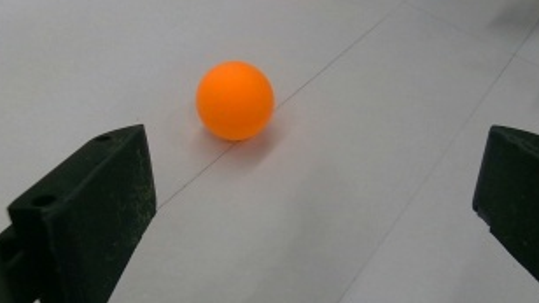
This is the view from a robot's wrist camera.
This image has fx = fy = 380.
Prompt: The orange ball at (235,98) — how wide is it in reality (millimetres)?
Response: 38 millimetres

